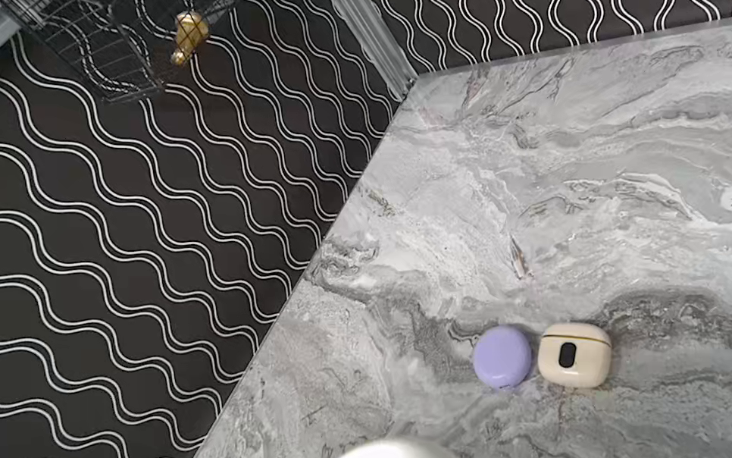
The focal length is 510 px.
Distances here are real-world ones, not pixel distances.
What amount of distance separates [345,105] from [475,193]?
1.028 feet

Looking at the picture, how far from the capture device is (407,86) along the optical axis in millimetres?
853

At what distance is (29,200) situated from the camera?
52.6 centimetres

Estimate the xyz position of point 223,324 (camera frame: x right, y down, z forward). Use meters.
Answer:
(-0.177, 0.112, 0.675)

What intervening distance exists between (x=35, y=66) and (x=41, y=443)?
0.346m

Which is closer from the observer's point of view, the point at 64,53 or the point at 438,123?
the point at 64,53

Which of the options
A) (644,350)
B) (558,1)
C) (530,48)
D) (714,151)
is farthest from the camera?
(530,48)

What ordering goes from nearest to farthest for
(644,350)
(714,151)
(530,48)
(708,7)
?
(644,350) < (714,151) < (708,7) < (530,48)

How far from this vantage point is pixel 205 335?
657 millimetres

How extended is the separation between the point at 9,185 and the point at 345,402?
0.370 metres

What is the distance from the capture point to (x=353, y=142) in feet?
2.656

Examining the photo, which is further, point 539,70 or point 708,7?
point 539,70

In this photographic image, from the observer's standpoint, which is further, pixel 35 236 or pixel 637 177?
pixel 35 236

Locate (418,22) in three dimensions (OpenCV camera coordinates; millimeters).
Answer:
(84, -301, 772)

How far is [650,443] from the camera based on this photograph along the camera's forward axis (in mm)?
326

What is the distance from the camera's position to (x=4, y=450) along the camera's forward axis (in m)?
0.525

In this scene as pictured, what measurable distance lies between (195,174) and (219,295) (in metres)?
0.144

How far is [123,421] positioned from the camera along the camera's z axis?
0.598 meters

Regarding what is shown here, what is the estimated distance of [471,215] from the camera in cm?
55.1

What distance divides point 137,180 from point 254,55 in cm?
21.7

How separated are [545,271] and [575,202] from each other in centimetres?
7.6

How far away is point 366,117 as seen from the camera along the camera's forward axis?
0.827 m

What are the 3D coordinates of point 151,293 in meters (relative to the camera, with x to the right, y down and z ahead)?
(-0.239, 0.067, 0.609)
